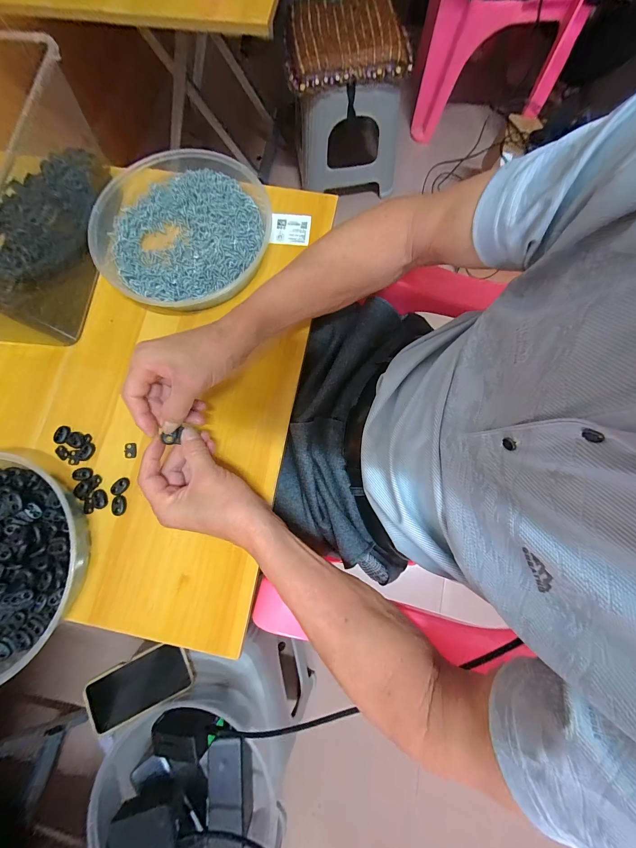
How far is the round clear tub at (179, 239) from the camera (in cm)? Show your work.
Edge pixels: (88, 229), (271, 229)
True span: about 24.3 cm
Apparent span = 271 - 88 = 183 px
Focal length: about 300 px
Depth = focal length * true span / apparent span = 300 * 24.3 / 183 = 39.8 cm
